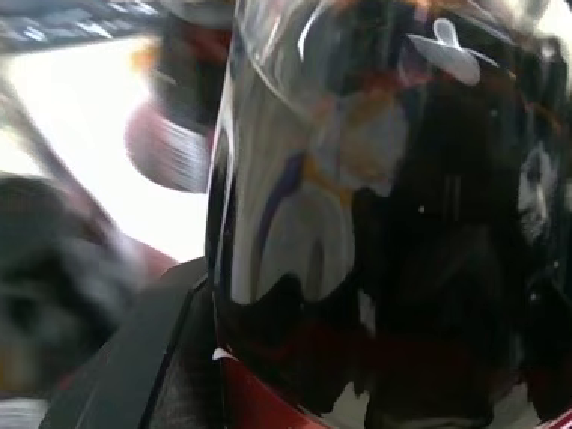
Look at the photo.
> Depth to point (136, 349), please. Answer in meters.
Close to 0.070 m.
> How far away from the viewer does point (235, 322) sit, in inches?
The depth is 2.7 in.
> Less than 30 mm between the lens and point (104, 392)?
no
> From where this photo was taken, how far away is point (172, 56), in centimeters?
17.4 cm or so.
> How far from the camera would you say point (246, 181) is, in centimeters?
6.4 cm.
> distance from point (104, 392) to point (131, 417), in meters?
About 0.005 m, straight-line.
